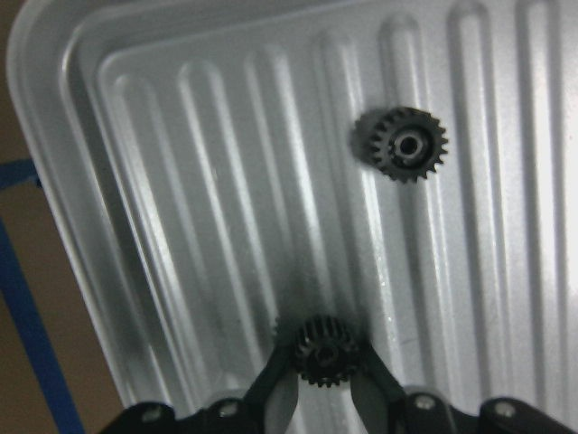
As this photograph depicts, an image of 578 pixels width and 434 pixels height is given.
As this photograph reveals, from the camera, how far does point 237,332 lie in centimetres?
14.6

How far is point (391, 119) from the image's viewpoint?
0.120m

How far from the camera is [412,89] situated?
125 mm

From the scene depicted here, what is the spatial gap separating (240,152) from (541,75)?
93mm

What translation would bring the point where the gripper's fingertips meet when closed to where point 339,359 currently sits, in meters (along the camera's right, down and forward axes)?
(0.004, -0.010, -0.021)

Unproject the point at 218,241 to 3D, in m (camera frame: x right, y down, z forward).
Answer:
(-0.024, 0.008, 0.137)

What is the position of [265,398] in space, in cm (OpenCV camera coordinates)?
(-0.7, 4.8, 11.1)

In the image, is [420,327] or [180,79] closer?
[180,79]

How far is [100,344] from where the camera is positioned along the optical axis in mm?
147

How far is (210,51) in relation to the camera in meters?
0.122

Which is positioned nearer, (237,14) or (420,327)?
(237,14)

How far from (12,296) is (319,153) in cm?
11.5

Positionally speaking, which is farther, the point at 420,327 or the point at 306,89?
the point at 420,327

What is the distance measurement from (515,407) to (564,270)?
6.6cm

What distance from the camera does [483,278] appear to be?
142 mm

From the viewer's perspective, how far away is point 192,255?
0.453 feet

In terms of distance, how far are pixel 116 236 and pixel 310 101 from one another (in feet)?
0.244

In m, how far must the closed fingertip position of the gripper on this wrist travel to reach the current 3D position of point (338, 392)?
0.011

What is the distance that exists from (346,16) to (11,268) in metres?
0.134

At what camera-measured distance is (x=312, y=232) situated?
13.7 centimetres

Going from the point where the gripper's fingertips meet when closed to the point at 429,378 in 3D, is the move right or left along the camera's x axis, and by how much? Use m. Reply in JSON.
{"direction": "right", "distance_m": 0.038}

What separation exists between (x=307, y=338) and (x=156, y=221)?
0.062 meters

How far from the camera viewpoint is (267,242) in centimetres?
13.7

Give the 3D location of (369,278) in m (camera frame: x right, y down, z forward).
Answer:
(0.027, 0.020, 0.141)
